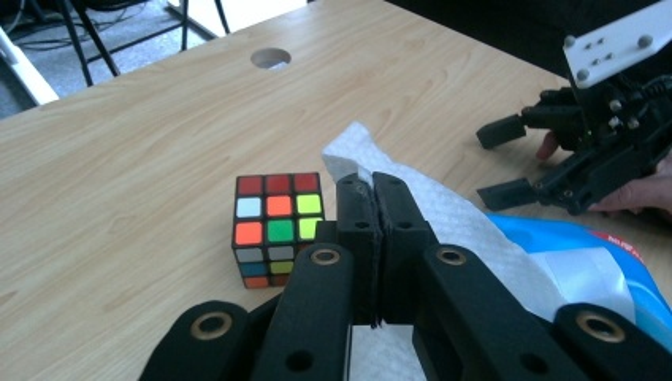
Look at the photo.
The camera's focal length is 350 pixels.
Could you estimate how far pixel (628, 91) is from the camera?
Depth: 21.4 cm.
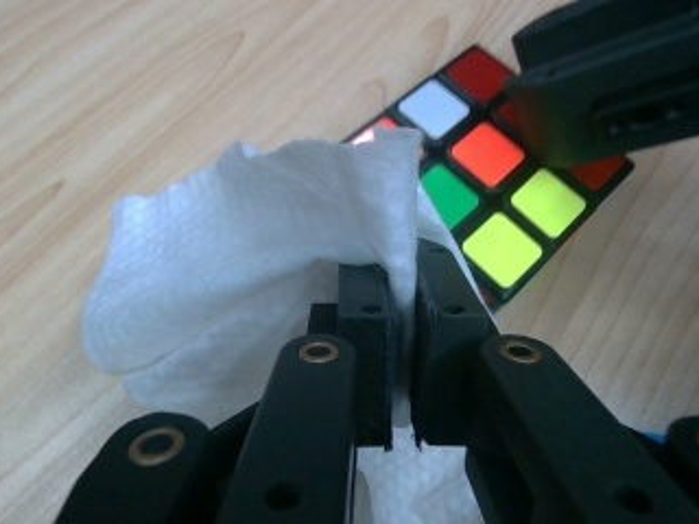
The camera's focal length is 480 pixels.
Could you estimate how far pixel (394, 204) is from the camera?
Depth: 6.9 cm.
